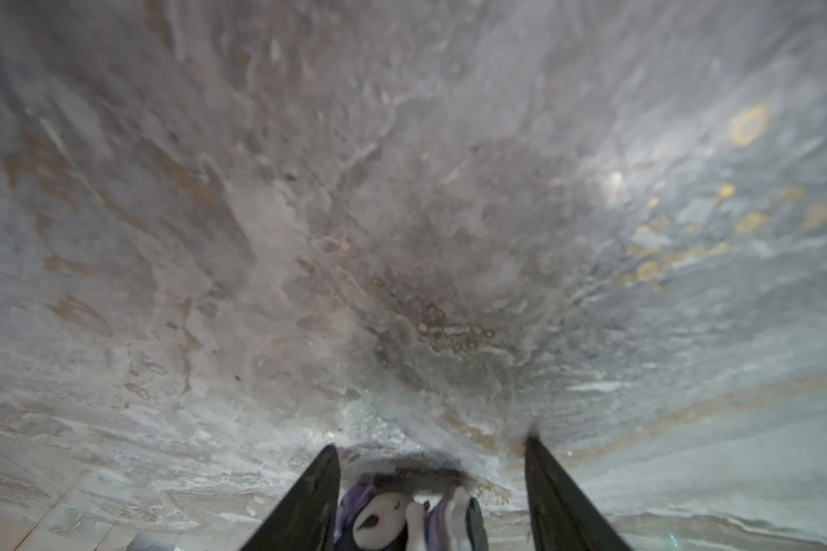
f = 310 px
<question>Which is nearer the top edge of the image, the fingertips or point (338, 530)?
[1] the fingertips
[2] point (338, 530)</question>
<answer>[1]</answer>
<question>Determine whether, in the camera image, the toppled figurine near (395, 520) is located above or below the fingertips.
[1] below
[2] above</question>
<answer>[1]</answer>
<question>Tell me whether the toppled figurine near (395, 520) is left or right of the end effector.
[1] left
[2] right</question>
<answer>[1]</answer>
